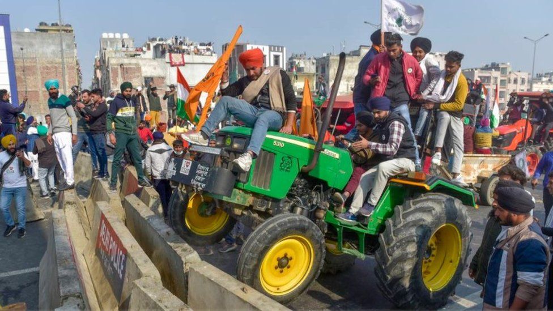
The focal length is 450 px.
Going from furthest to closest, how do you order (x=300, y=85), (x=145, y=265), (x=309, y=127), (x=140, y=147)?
1. (x=300, y=85)
2. (x=140, y=147)
3. (x=309, y=127)
4. (x=145, y=265)

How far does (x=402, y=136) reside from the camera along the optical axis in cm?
491

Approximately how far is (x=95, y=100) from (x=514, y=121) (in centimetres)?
1253

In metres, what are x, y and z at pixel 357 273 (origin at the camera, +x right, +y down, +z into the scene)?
(1.11, 1.61, 6.20)

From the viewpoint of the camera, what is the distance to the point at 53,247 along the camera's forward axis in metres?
5.49

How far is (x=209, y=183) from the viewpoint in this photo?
448 centimetres

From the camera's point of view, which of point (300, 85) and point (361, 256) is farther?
point (300, 85)

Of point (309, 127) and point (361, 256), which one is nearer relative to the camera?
point (361, 256)

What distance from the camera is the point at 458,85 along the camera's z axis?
7.48 metres

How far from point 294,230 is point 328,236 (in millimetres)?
996

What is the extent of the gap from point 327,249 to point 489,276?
2364mm

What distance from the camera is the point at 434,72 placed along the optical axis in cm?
754

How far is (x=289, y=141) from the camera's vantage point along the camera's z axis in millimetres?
4898

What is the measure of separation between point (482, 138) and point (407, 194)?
6504 mm

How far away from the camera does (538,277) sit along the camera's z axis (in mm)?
2965

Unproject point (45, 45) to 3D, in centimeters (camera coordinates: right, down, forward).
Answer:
(-2456, -1166, 4803)

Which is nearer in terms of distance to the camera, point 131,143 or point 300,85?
point 131,143

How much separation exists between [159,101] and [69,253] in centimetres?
1264

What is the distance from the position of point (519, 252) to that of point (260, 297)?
6.00ft

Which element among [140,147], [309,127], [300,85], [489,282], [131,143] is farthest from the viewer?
[300,85]

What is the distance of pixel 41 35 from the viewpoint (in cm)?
4784

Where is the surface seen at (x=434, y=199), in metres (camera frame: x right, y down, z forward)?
(1.70, 0.48, 4.89)

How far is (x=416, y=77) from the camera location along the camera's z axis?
700cm
